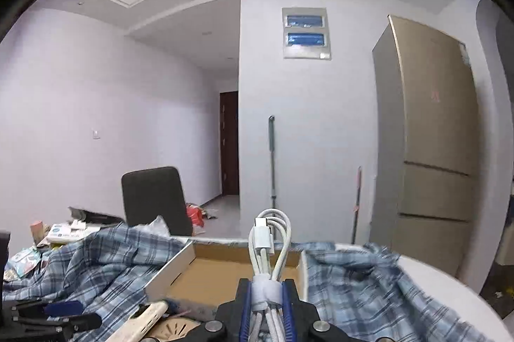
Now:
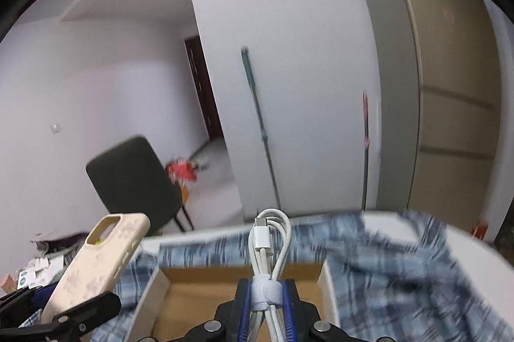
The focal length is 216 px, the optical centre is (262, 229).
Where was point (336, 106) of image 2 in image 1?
[338, 176]
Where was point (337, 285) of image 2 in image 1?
[310, 270]
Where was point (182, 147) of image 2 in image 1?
[198, 194]
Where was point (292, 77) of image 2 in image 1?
[305, 147]
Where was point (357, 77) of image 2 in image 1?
[359, 153]
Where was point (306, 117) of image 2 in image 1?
[311, 183]
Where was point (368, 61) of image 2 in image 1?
[369, 138]
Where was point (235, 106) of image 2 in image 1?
[255, 164]
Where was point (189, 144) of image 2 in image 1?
[204, 192]
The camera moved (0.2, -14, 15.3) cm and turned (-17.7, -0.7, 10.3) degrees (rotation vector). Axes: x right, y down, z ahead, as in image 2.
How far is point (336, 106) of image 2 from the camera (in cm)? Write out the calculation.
In image 1: (338, 176)
Lens distortion: too large to triangulate
Depth by eye ≈ 100.2 cm
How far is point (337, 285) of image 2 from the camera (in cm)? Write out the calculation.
In image 1: (310, 270)
Lens distortion: too large to triangulate
Depth by eye ≈ 26.3 cm
